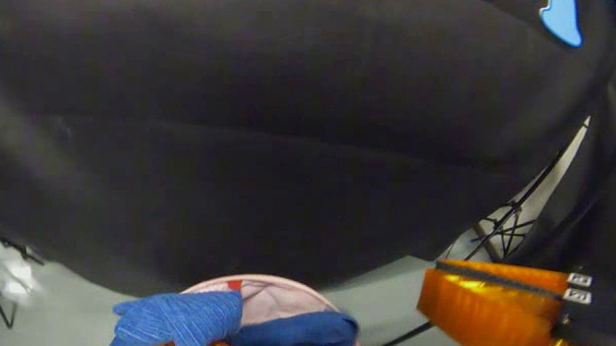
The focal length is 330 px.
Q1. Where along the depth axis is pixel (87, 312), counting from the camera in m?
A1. 0.702

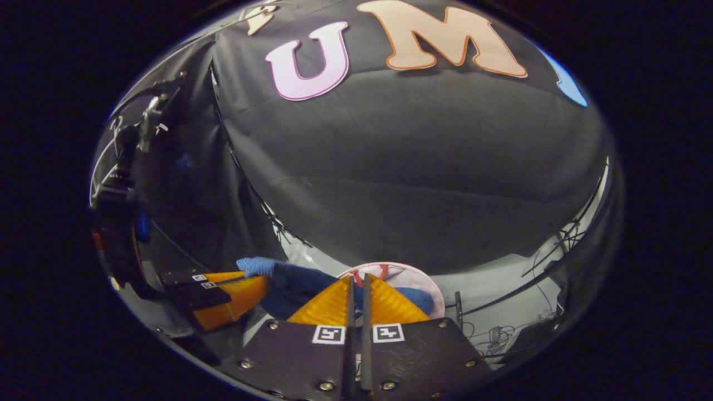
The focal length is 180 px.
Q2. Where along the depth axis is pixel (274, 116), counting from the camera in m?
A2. 0.461

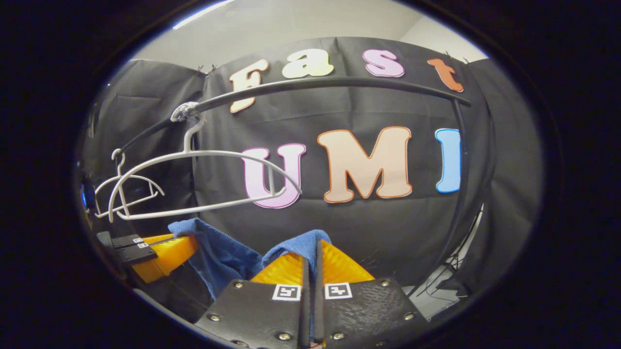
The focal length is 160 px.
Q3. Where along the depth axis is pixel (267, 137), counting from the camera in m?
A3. 0.658

